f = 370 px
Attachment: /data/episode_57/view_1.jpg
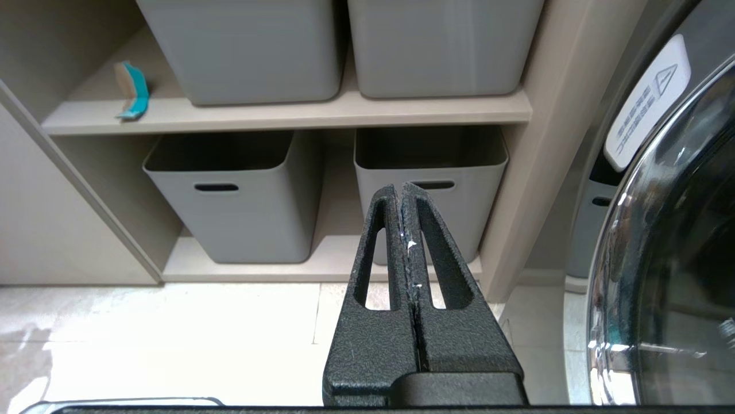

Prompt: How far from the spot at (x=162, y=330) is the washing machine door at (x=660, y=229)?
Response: Around 0.881 m.

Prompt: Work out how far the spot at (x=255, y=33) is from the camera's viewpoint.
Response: Around 0.469 m.

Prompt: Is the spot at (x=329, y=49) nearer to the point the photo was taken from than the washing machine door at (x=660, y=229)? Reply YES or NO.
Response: NO.

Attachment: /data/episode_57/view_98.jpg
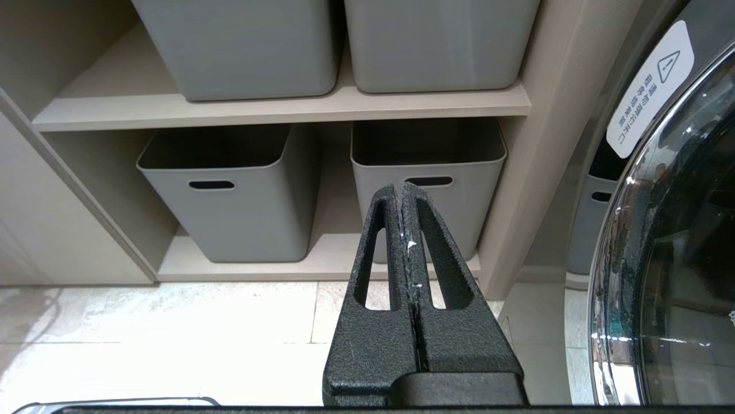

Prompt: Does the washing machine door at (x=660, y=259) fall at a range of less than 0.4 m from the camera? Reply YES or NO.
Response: YES.

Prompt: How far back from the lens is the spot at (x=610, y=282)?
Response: Around 0.323 m.

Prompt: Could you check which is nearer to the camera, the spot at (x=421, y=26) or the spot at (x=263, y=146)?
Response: The spot at (x=421, y=26).

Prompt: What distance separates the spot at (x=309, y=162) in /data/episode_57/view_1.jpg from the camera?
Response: Around 0.824 m.

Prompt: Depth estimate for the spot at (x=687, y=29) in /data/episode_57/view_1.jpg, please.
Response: Around 0.252 m.

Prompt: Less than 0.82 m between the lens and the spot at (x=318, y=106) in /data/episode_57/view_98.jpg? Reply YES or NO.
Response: YES.

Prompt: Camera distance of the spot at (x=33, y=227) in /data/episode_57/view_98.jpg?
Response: Around 0.692 m.

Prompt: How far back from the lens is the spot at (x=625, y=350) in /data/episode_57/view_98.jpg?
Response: Around 0.331 m.

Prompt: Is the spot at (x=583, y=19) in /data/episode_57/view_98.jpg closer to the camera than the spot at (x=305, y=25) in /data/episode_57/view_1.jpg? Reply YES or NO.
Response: YES.

